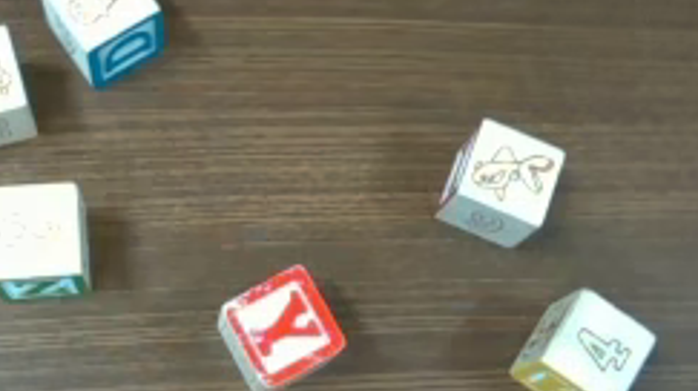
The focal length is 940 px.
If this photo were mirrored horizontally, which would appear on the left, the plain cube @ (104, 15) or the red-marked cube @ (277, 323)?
The red-marked cube

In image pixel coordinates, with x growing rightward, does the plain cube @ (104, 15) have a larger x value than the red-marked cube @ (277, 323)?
No

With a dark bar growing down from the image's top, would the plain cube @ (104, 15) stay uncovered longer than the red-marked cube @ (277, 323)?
No

